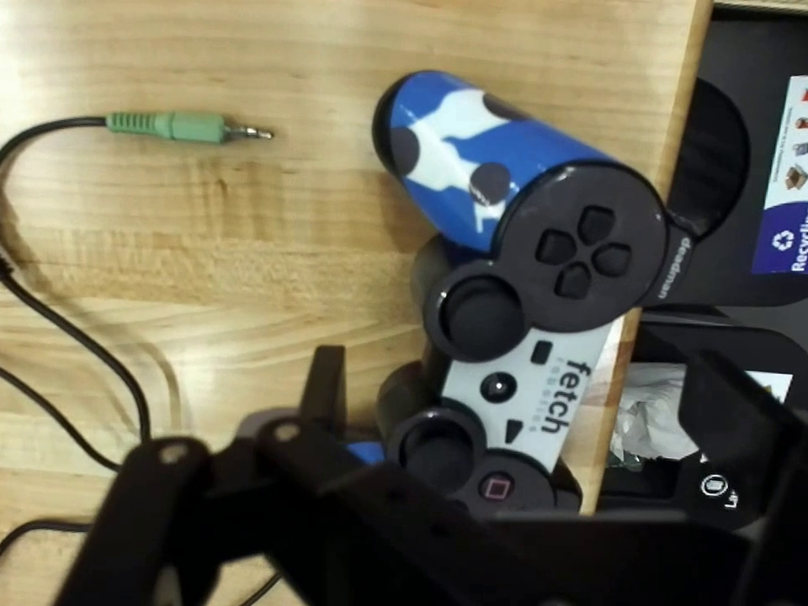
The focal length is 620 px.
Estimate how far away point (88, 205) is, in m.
0.21
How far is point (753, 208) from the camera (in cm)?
66.2
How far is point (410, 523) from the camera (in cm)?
8.4
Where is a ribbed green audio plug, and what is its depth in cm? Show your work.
Location: (202, 127)
Endpoints: (106, 119), (272, 133)
Apparent span = √((272 - 106)² + (133 - 119)²) = 167 px
True span ≈ 5.1 cm
Distance from the camera = focal length · true span / apparent span = 620 · 5.1 / 167 = 18.9 cm
